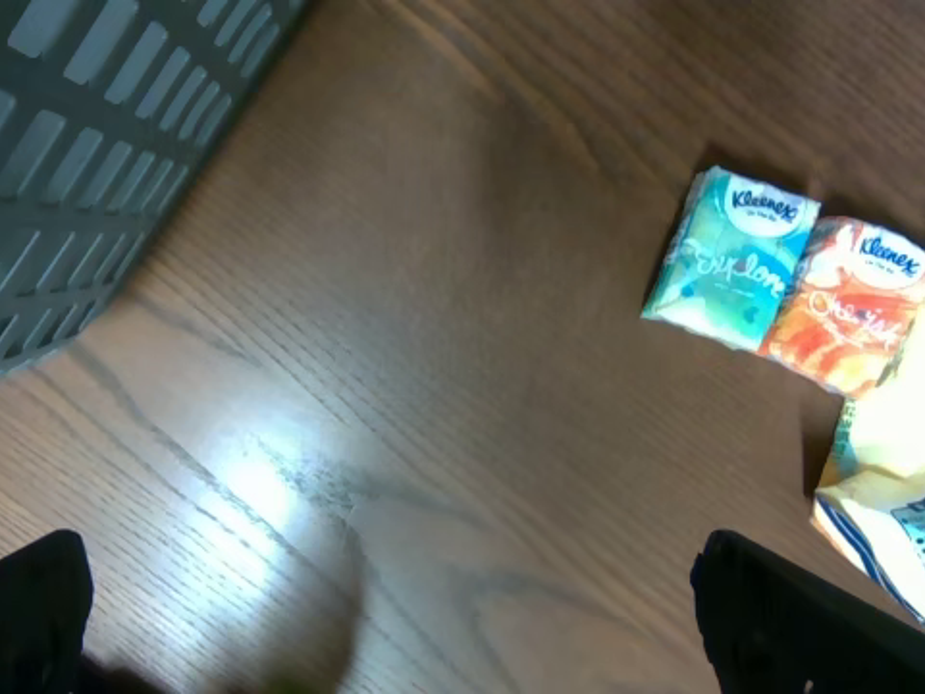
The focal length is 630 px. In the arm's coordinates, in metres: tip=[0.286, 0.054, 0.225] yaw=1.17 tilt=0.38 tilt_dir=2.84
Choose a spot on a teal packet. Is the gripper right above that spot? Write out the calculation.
Teal packet: pixel (748, 222)
Where the gripper would land: (399, 379)
Gap right in the picture ≈ 0.157 m
Gap up in the picture ≈ 0.078 m
Picture right, in the arm's axes = (cos(yaw), sin(yaw)) = (cos(1.17), sin(1.17)) = (0.390, 0.921)
Picture up, in the arm's axes = (-sin(yaw), cos(yaw)) = (-0.921, 0.390)
Move = gap right * picture right + gap up * picture up = 0.157 * (0.390, 0.921) + 0.078 * (-0.921, 0.390) = (-0.011, 0.175) m
Target = tip + move = (0.286, 0.054) + (-0.011, 0.175) = (0.275, 0.229) m
Length of the move = sqrt((-0.011)^2 + 0.175^2) = 0.175 m
Lined up (within 0.02 m)? 0.175 >= 0.02, so no
